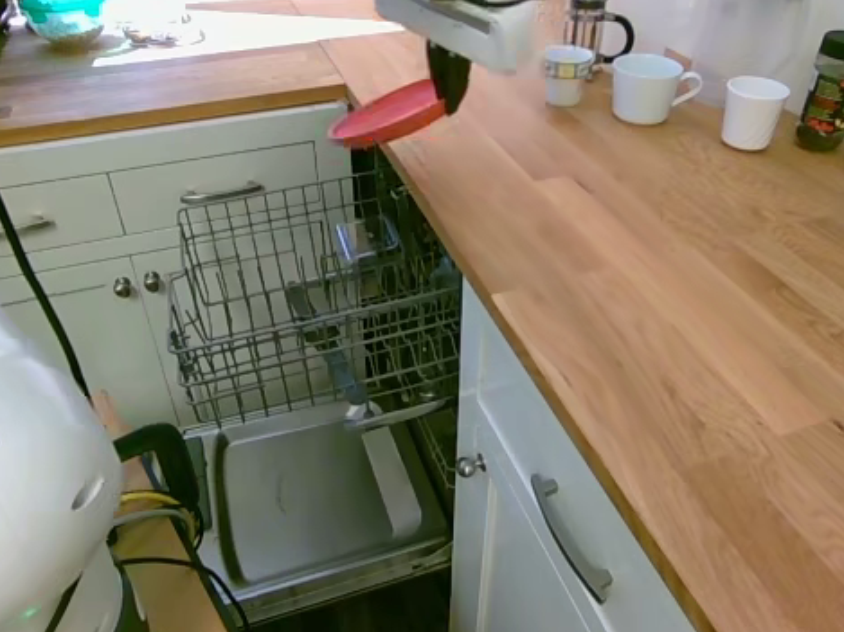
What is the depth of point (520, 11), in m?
0.672
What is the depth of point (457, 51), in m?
0.748
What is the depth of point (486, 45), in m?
0.702
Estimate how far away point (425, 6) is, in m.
0.734
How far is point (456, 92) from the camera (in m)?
0.796
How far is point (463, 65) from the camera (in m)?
0.770
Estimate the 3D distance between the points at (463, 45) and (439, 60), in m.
0.057
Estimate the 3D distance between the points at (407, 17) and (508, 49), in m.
0.144
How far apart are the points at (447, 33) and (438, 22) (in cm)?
1.5
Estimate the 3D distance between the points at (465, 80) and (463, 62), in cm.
3.2
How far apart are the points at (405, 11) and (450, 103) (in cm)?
11.6
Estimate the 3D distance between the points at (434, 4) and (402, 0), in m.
0.048
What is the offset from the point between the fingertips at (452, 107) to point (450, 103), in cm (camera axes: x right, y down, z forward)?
-0.3, -0.1, -2.1
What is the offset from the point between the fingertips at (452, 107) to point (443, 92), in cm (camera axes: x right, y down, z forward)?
-1.1, -1.3, -2.3
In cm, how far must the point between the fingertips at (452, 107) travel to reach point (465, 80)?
4.6
